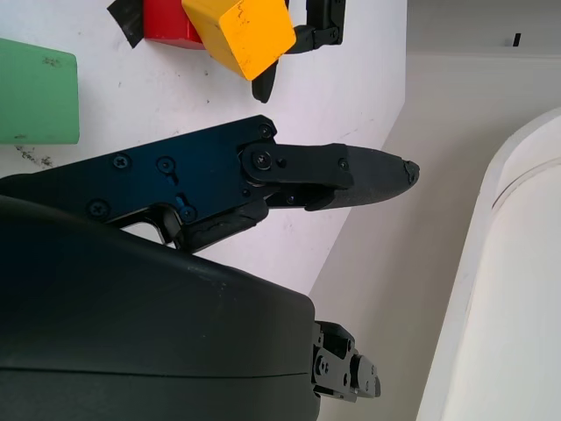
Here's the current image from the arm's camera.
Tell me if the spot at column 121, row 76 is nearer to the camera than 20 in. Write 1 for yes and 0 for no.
1
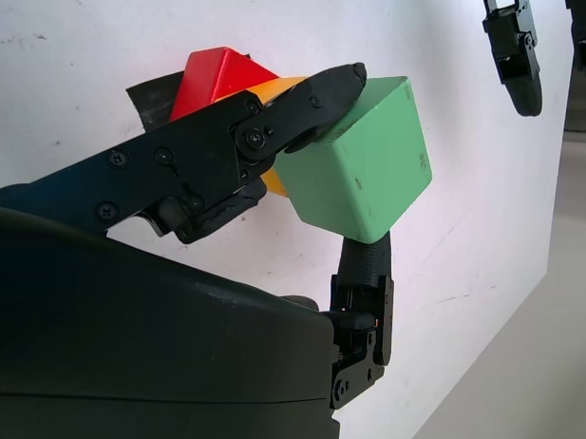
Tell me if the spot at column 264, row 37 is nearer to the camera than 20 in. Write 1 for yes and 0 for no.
1
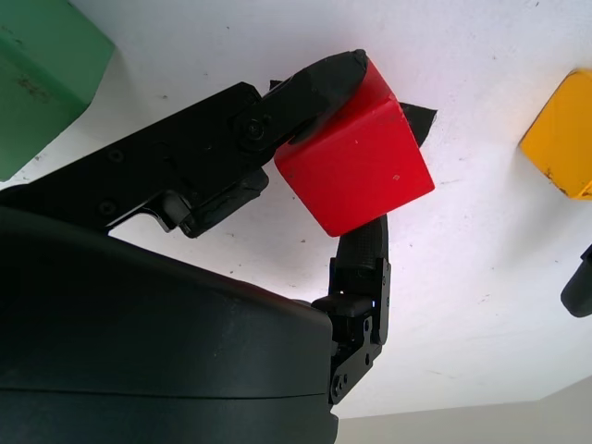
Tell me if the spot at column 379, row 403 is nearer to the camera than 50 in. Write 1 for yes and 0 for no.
1
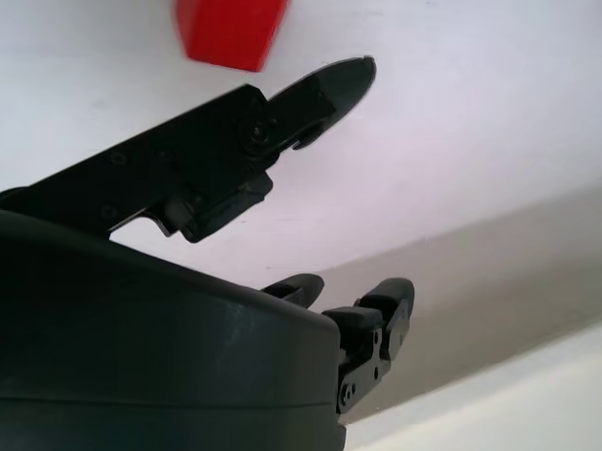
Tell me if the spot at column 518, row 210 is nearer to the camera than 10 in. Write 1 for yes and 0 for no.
0
